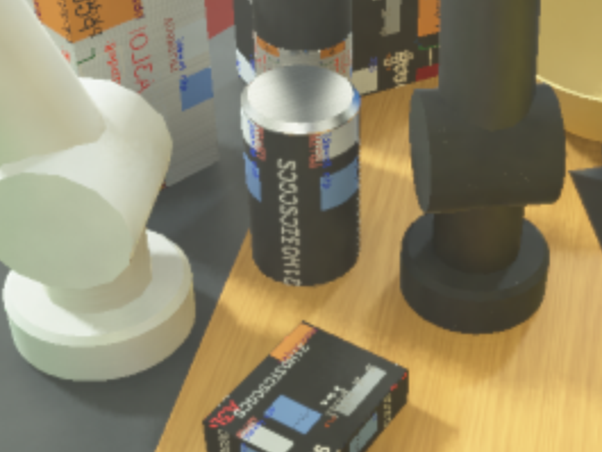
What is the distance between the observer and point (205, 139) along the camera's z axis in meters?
0.811

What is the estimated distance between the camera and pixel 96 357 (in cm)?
66.3

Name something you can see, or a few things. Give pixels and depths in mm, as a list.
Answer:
- box [123, 3]: 711 mm
- can [303, 173]: 668 mm

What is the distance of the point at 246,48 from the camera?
2.865 feet

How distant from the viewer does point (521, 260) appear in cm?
69.1

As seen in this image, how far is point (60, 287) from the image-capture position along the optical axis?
0.643 meters

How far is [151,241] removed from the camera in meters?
0.714

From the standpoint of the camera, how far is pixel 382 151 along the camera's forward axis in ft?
2.738

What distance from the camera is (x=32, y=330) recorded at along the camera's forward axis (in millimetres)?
665
